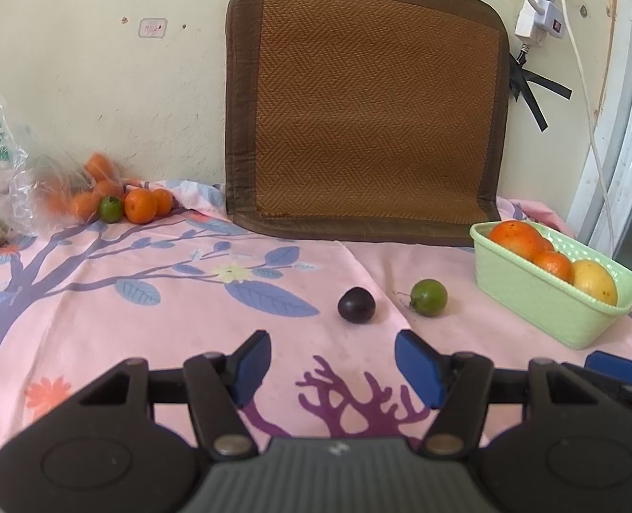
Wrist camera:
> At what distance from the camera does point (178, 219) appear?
0.38 meters
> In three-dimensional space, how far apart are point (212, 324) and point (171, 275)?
0.07 meters
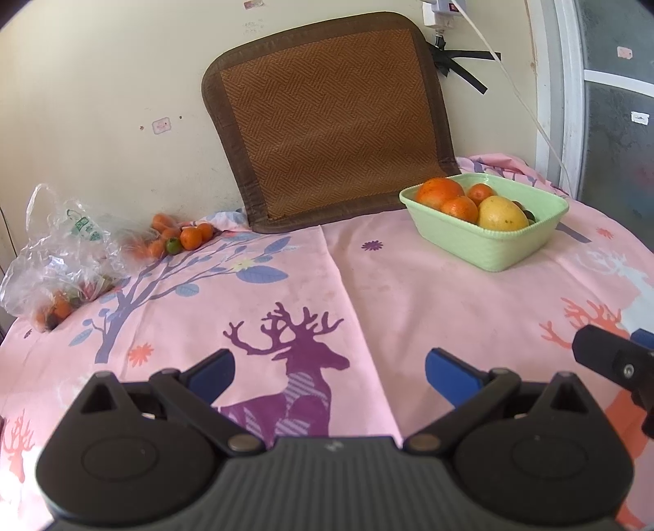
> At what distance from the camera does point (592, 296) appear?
0.22 meters
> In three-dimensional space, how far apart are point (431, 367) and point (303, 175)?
0.44 meters
